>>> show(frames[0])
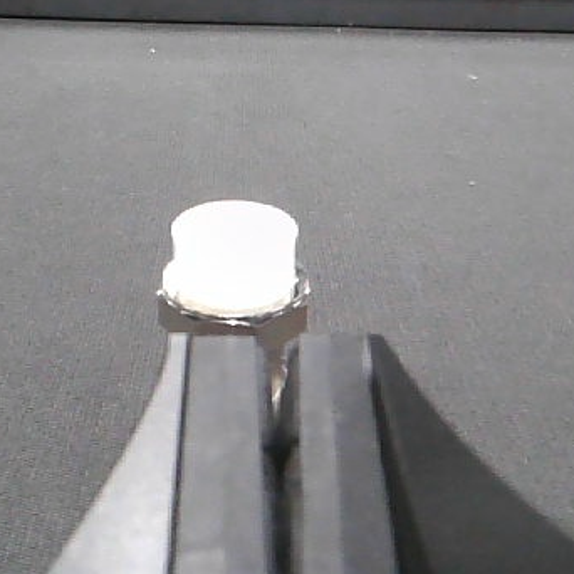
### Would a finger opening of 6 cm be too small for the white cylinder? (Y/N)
N

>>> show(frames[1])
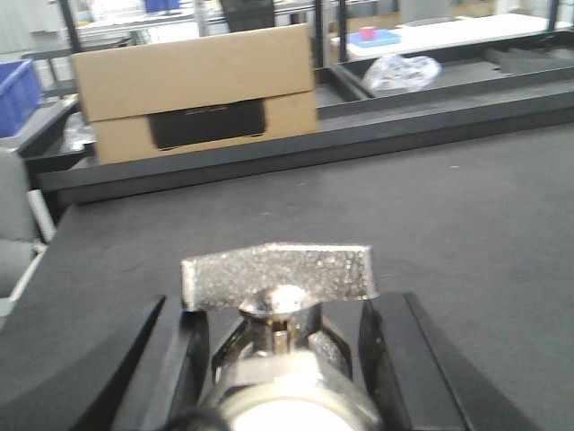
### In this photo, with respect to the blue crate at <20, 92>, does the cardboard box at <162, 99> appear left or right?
right

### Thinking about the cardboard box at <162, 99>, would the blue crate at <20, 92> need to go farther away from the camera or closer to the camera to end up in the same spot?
closer

